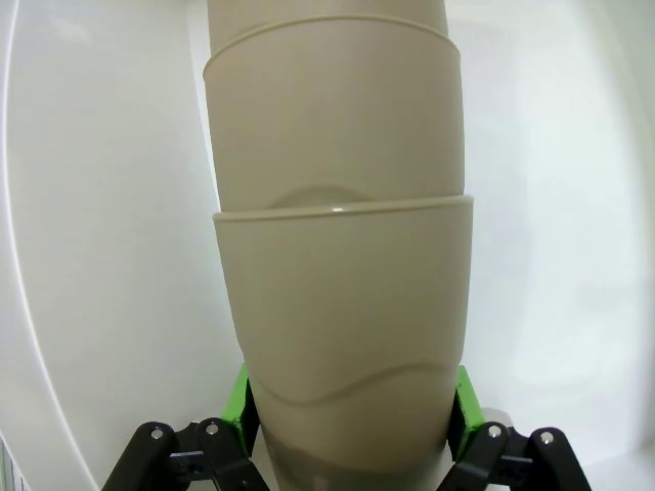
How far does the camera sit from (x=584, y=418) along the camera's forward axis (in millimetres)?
192

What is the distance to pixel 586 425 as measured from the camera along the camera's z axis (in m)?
0.191

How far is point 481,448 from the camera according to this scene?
8.9 centimetres

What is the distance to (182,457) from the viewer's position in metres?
0.092
